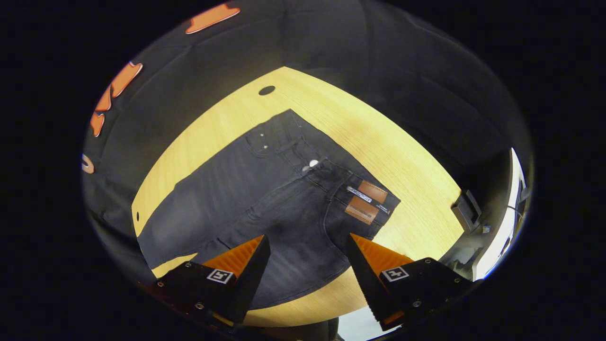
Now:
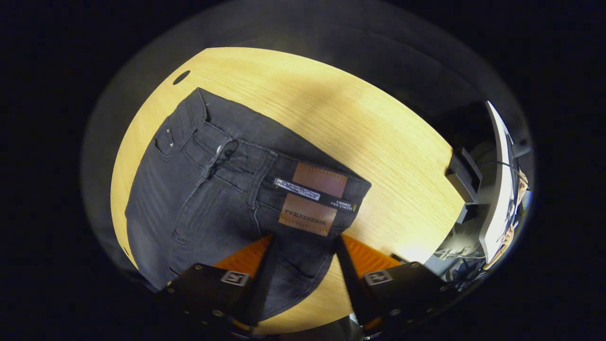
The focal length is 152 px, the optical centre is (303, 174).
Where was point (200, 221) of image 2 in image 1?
[280, 205]
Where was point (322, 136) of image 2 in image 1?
[376, 168]
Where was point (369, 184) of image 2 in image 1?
[399, 200]
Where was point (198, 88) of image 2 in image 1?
[290, 109]
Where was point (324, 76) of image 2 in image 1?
[383, 127]
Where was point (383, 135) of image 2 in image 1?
[412, 174]
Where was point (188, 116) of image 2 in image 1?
[283, 130]
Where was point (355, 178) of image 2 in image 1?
[392, 194]
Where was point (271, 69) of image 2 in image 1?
[349, 113]
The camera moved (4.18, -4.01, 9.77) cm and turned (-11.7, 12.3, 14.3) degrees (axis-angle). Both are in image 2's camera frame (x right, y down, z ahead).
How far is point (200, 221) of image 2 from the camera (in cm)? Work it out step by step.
Match in image 1: (280, 205)
Lens distortion: too large to triangulate
Estimated depth ≈ 14.4 cm
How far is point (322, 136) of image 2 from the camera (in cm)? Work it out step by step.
Match in image 1: (376, 168)
Lens distortion: too large to triangulate
Estimated depth ≈ 16.4 cm
